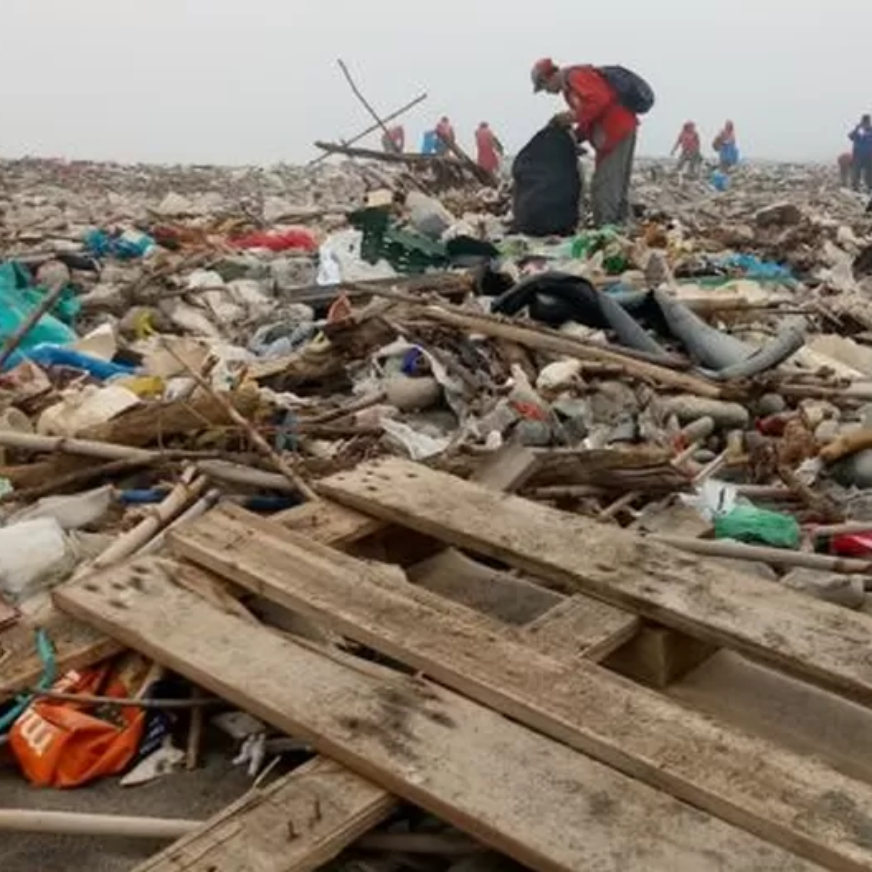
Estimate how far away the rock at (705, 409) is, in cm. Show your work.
Edge pixels: (659, 403), (750, 418)
True span ≈ 39.2 cm
Span in the image = √((750 - 659)² + (418 - 403)²) = 92 px
Focal length ≈ 1150 px
Distance = focal length · true span / span in the image = 1150 · 39.2 / 92 = 490.0 cm
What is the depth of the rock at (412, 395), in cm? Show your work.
Edge pixels: (381, 392), (443, 392)
True span ≈ 26.9 cm
Span in the image = 443 - 381 = 62 px
Distance = focal length · true span / span in the image = 1150 · 26.9 / 62 = 499.0 cm
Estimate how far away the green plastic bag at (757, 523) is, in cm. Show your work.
Edge pixels: (712, 519), (801, 535)
True span ≈ 29.2 cm
Span in the image = √((801 - 712)² + (535 - 519)²) = 90 px
Distance = focal length · true span / span in the image = 1150 · 29.2 / 90 = 373.1 cm
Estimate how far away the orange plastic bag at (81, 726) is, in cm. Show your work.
Edge pixels: (11, 726), (145, 726)
True span ≈ 27.6 cm
Span in the image = 145 - 11 = 134 px
Distance = focal length · true span / span in the image = 1150 · 27.6 / 134 = 236.9 cm
